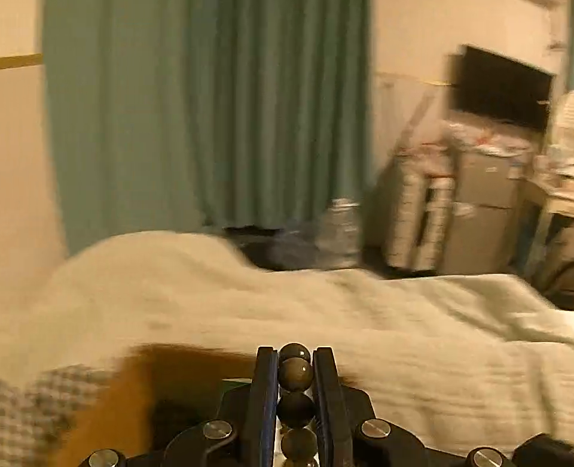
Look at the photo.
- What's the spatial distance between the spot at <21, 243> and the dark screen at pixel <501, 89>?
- 2.42 metres
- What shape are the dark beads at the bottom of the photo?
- Round, like small balls
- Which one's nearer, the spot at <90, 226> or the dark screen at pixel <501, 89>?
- The spot at <90, 226>
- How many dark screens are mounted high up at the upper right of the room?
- There is one dark screen.
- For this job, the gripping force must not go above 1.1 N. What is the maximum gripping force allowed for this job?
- 1.1 N
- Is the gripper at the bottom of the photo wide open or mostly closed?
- The gripper is mostly closed.
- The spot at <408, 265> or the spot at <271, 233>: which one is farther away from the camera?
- The spot at <271, 233>
